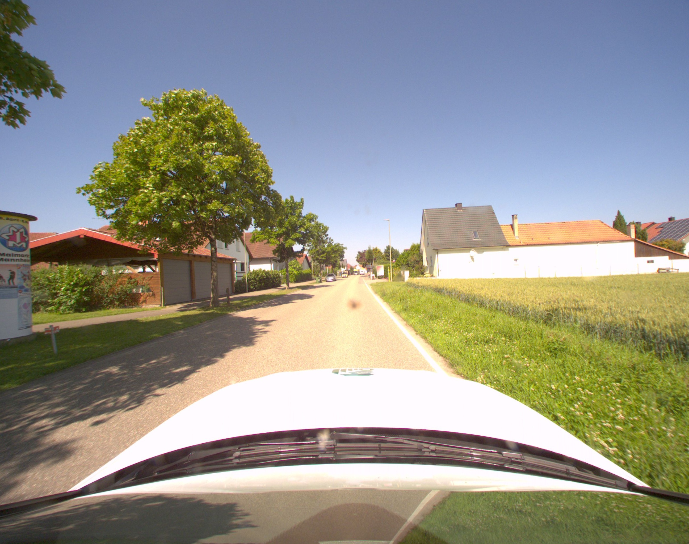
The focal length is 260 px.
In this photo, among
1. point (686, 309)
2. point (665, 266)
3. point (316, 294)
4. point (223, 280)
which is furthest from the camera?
point (665, 266)

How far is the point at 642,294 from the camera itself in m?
7.79

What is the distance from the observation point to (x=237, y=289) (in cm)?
2309

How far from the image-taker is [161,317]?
408 inches

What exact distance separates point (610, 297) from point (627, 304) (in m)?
1.53

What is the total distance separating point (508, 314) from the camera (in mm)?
7869

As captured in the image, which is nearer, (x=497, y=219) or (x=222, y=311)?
(x=222, y=311)

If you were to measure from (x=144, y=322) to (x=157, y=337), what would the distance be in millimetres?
2829

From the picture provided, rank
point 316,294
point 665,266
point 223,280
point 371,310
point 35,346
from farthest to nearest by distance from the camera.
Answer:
1. point 665,266
2. point 223,280
3. point 316,294
4. point 371,310
5. point 35,346

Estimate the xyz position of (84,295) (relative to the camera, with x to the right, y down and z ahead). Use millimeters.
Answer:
(-13197, 1222, 12852)

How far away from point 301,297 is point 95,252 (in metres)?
11.8

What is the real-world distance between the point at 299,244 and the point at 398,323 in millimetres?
22725

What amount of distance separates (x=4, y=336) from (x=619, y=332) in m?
13.5

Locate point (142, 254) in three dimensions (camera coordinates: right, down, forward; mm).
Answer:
(-11505, -862, 14360)

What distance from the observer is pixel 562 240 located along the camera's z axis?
32008 millimetres

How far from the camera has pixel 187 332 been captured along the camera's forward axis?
25.5 feet

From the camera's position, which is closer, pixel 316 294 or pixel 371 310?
pixel 371 310

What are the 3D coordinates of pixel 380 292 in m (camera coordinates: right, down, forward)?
(2.09, 1.44, 17.30)

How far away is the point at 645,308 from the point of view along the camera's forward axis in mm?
5610

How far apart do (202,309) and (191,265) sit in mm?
6636

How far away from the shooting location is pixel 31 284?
22.8 feet

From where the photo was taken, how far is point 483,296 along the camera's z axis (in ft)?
30.4

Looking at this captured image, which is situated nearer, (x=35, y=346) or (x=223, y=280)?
(x=35, y=346)
